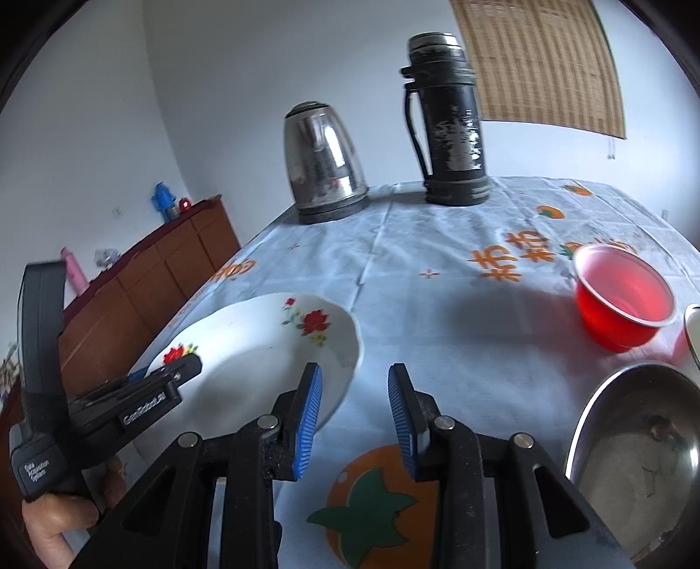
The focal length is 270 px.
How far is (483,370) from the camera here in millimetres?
175

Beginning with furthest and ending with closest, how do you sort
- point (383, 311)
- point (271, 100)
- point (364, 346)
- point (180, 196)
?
1. point (180, 196)
2. point (271, 100)
3. point (383, 311)
4. point (364, 346)

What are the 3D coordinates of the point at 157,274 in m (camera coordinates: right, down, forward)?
(-1.390, -0.193, 1.535)

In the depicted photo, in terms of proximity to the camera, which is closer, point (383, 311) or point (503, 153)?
point (383, 311)

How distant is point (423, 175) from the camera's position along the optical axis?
1.526ft

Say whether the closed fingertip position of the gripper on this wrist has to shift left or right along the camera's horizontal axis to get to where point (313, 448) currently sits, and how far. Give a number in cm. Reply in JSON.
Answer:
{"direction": "left", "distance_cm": 2.7}

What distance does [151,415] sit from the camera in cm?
9.8

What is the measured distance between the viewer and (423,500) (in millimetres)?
115

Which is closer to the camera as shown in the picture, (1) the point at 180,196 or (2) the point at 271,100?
(2) the point at 271,100

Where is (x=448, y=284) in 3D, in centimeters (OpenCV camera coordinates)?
(9.8, -1.8, 26.5)

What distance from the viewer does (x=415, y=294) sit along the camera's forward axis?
0.865 ft

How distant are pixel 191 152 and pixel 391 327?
260.4cm

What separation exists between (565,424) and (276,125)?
2.109 metres

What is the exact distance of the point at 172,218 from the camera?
189.3cm

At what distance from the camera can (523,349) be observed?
0.177 metres

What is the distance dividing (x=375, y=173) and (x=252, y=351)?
1.726 metres

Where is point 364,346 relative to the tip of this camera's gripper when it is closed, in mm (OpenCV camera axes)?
(9, 2, 95)

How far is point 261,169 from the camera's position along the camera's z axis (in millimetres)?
1848

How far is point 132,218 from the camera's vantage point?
63.82 inches

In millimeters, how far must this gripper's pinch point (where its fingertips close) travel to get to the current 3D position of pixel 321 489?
80

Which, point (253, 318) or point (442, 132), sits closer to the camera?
point (253, 318)

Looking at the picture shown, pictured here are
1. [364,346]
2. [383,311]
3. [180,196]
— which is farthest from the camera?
[180,196]

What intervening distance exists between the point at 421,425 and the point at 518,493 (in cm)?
3.7

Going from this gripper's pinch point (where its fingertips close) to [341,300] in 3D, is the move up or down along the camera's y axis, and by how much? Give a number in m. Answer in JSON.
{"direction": "up", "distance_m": 0.037}

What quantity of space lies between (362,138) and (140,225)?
1942mm

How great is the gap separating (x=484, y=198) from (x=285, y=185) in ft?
5.888

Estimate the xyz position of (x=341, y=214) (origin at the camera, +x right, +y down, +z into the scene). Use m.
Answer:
(-0.022, -0.168, 0.501)
